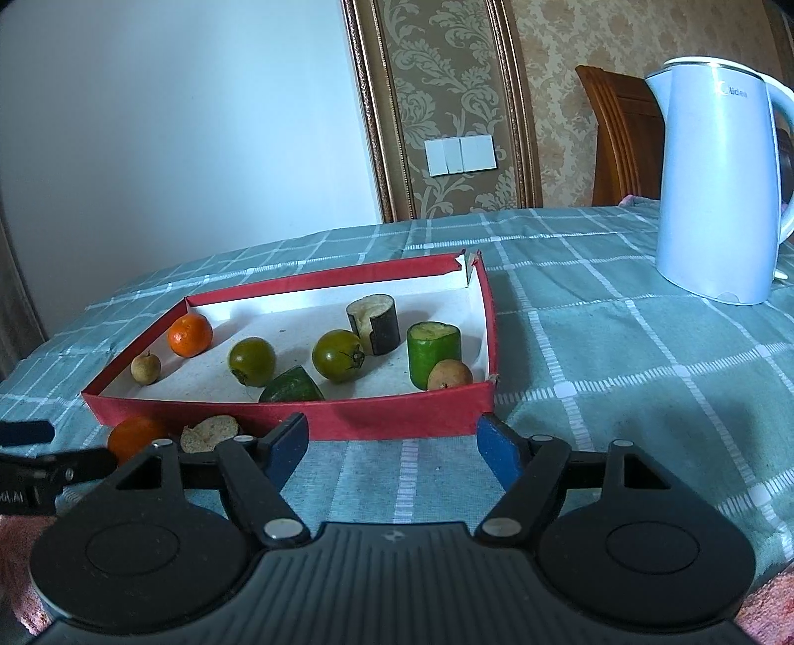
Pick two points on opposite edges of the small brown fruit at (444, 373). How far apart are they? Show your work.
Physical size ~ 2.3 cm
Edges: (428, 376), (468, 369)
Size in the image = sqrt((468 - 428)**2 + (376 - 369)**2) = 41 px
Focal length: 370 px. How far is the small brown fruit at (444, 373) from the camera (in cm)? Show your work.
Distance = focal length * physical size / size in the image = 370 * 2.3 / 41 = 20.8 cm
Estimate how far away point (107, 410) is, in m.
0.223
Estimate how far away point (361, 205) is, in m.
0.922
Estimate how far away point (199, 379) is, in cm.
28.1
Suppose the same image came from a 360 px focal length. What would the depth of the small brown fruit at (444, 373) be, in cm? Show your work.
Distance = focal length * physical size / size in the image = 360 * 2.3 / 41 = 20.2 cm
